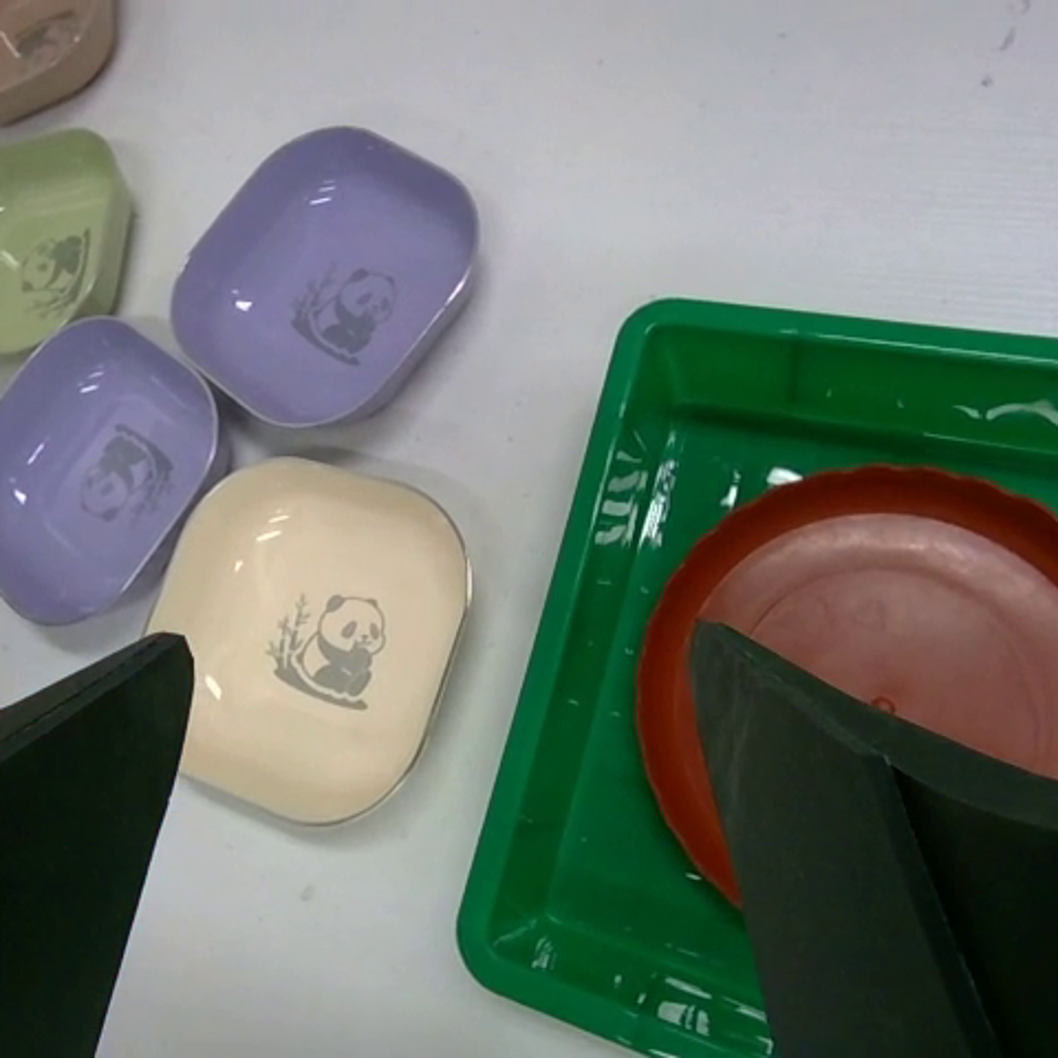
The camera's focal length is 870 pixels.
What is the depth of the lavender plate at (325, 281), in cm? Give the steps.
True size ~ 14.4 cm
Edges: (234, 396), (421, 158)
Apparent size = sqrt((421 - 234)**2 + (396 - 158)**2) = 303 px
Distance from the camera = focal length * true size / apparent size = 870 * 14.4 / 303 = 41.3 cm
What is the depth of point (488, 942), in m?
0.280
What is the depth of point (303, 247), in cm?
45.5
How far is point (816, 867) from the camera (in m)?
0.096
